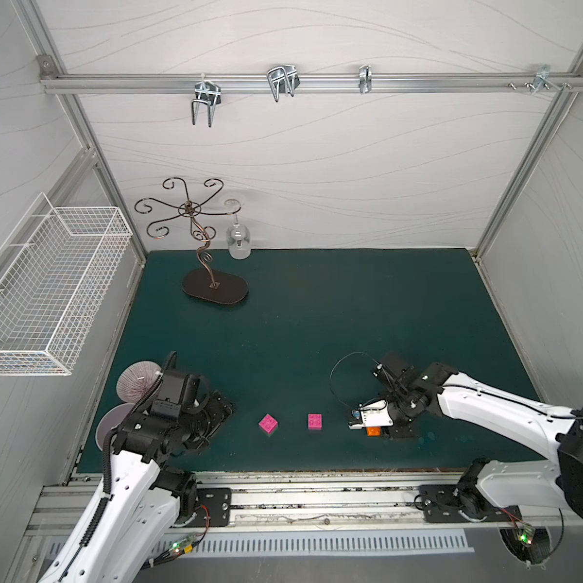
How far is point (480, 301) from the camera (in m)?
1.13
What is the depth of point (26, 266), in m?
0.69
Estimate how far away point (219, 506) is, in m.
0.74
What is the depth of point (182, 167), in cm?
104.4
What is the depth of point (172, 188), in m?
0.93
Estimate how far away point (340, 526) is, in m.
0.73
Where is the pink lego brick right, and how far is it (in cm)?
(314, 420), 85.1 cm
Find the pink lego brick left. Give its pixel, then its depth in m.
(268, 424), 0.828 m
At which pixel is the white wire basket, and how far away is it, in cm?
(32, 310), 69.2 cm
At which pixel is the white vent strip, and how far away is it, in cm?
(203, 544), 71.2 cm
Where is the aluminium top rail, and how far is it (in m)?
(49, 83), 0.788 m
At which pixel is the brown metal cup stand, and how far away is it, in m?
(207, 284), 1.116 m
